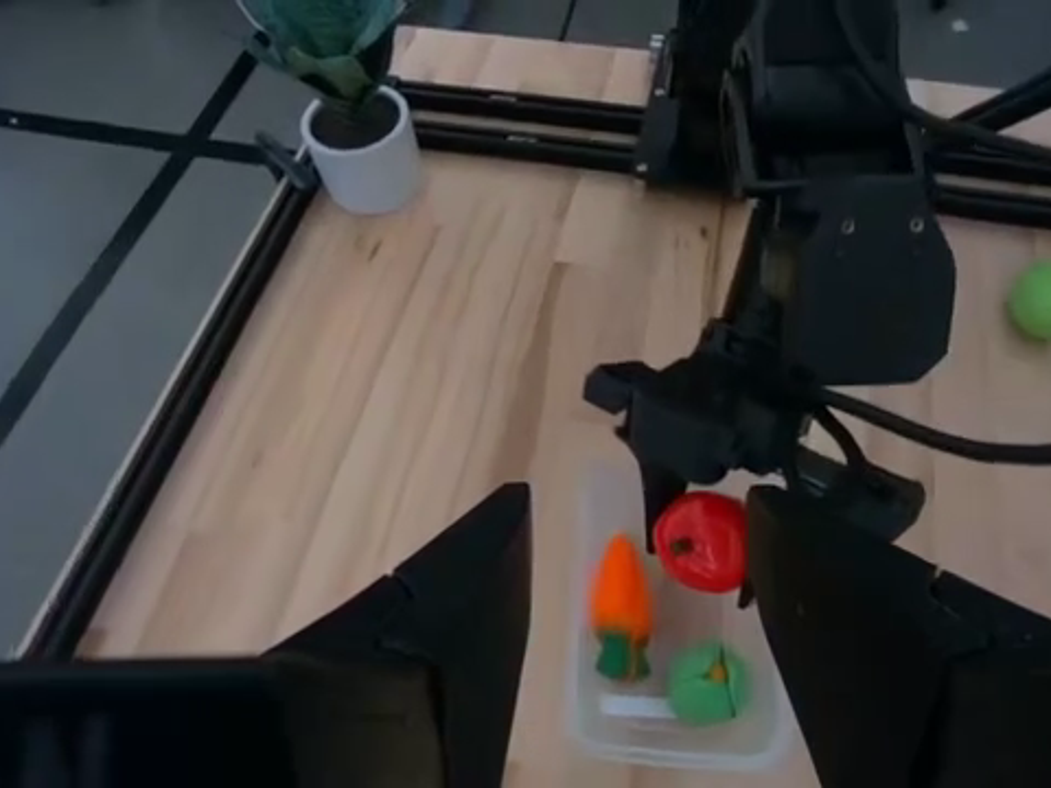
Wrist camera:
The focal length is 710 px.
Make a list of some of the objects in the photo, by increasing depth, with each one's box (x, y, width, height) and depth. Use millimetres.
1. green ball: [668, 644, 83, 83], 387 mm
2. orange toy carrot: [591, 534, 61, 147], 448 mm
3. clear plastic container: [565, 464, 228, 309], 454 mm
4. green potted plant: [239, 0, 181, 215], 628 mm
5. white plant pot: [300, 85, 120, 130], 637 mm

